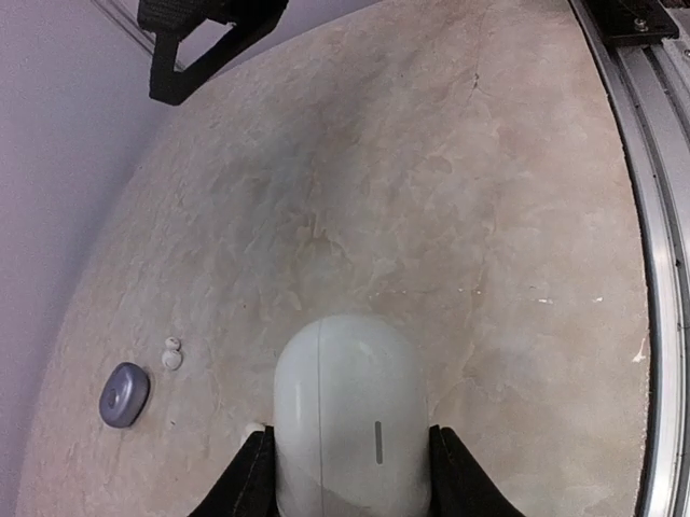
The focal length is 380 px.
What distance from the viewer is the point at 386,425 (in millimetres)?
81

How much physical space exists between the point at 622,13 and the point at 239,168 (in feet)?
1.293

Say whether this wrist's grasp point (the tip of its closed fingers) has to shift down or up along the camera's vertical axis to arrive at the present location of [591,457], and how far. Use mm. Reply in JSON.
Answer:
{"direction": "down", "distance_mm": 32}

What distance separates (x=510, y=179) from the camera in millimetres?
210

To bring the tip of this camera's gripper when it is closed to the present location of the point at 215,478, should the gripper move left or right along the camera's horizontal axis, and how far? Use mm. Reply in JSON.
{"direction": "left", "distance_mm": 88}

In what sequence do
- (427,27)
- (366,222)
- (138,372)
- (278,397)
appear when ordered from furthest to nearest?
(427,27) > (138,372) > (366,222) > (278,397)

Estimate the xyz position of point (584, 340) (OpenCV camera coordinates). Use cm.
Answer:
(10.8, 3.7, 14.7)

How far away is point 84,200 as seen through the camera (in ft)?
1.868

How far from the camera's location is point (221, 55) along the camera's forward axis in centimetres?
15.2

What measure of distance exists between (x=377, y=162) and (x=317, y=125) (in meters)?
0.104

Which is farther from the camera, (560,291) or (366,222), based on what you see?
(366,222)

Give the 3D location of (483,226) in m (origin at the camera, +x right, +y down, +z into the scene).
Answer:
(0.077, -0.018, 0.205)

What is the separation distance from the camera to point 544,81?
230mm

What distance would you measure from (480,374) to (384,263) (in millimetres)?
90

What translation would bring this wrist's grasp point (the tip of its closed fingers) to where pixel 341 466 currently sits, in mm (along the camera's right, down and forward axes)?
(-2, -5, -18)

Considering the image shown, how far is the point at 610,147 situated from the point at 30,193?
0.752 meters

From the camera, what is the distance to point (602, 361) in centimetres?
13.9

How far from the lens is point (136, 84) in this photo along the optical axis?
64.5 cm

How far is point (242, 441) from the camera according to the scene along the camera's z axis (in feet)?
0.688

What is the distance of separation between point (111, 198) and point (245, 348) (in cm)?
54.7

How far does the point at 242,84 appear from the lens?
1.741 feet

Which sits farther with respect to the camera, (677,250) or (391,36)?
(391,36)

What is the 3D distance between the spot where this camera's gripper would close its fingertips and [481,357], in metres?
0.100

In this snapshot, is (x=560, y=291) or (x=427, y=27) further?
(x=427, y=27)

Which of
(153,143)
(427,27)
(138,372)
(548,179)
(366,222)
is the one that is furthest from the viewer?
(153,143)

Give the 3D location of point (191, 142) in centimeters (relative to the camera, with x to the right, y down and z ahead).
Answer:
(-22.9, -17.3, 51.6)

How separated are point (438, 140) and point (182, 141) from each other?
44.5cm
